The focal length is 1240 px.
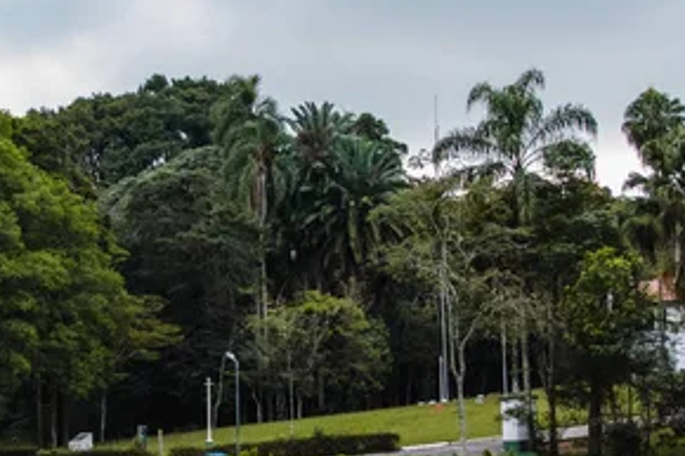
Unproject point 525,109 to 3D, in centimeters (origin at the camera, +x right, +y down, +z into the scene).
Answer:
(677, -437, 4757)

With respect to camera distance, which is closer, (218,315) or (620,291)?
(620,291)

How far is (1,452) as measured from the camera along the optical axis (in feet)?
174

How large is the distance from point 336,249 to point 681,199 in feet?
91.0

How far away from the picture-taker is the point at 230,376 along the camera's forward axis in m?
71.6

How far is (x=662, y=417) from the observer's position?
4797 cm

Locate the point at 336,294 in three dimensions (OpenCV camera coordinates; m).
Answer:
(-0.37, 4.00, 74.92)

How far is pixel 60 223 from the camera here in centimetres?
5533

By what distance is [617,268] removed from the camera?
46.0 meters

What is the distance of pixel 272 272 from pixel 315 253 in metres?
3.69

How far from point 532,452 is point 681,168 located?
1237 cm

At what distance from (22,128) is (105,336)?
11.2m

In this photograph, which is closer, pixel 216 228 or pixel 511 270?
pixel 511 270

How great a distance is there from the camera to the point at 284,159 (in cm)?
7420

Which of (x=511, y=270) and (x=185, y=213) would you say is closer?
(x=511, y=270)

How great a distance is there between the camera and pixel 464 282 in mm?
48889

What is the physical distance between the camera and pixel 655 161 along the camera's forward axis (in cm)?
5087

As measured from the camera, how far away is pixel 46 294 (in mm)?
53648

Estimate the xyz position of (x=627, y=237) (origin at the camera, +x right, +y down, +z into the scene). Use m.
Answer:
(11.07, 0.42, 49.92)

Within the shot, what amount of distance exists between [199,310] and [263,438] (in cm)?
1421

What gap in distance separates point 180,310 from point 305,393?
9.12 m
